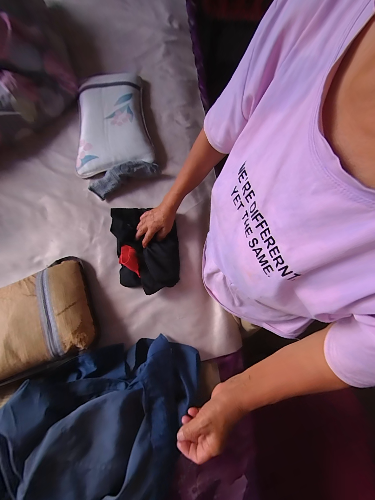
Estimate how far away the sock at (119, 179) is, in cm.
60.6
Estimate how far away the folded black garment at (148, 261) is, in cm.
52.5
